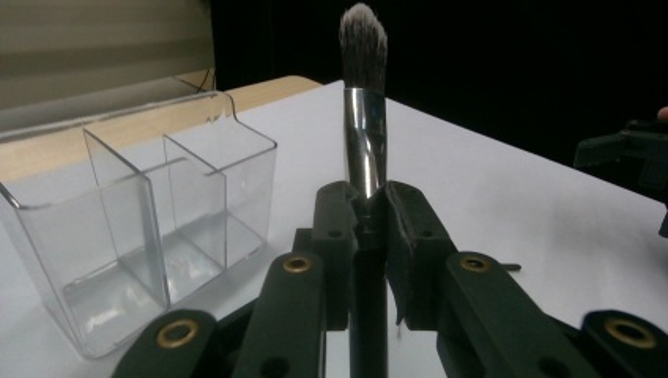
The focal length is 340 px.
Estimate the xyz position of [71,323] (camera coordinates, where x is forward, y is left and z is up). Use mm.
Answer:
(156, 121, -62)

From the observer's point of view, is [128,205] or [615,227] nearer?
[128,205]

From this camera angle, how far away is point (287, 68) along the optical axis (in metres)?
1.373

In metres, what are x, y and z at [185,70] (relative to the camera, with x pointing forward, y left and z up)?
(1.591, 0.699, 0.557)

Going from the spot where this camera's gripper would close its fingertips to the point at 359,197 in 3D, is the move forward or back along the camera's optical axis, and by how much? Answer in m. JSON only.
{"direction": "back", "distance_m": 0.025}

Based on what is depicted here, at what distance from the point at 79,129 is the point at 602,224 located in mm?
472

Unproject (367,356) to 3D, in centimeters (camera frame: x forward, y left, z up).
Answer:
(8.9, -0.9, -4.4)

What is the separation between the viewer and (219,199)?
19.1 centimetres

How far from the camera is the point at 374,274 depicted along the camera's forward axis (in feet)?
0.294

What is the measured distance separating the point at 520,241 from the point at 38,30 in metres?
1.462

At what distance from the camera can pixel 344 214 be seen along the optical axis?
3.18 inches

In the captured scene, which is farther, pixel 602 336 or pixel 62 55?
pixel 62 55

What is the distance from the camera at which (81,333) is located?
0.530 ft

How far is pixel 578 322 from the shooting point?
0.835 feet

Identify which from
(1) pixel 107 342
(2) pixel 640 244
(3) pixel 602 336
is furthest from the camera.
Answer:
(2) pixel 640 244

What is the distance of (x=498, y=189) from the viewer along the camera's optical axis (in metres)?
0.393

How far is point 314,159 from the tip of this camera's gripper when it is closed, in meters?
0.265

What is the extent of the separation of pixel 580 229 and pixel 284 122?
14.01 inches

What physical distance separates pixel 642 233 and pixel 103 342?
49.6cm

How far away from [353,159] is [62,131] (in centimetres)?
15.5

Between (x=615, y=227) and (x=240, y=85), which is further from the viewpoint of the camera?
(x=240, y=85)

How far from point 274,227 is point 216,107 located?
10.4 cm

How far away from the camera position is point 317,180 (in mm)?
343

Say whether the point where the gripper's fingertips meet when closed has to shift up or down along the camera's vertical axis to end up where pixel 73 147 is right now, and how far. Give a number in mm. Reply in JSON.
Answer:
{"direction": "up", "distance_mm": 28}

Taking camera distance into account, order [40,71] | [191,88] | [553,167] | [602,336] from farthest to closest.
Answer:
[191,88]
[40,71]
[553,167]
[602,336]

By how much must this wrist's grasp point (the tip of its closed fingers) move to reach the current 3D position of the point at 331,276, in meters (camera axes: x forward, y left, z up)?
(-0.040, 0.010, -0.011)

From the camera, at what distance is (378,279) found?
0.295ft
